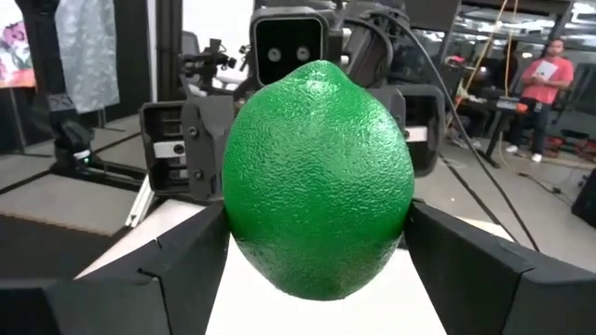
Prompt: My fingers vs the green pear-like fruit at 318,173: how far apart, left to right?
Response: left 0.003 m

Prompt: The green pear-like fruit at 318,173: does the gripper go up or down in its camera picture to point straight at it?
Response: up

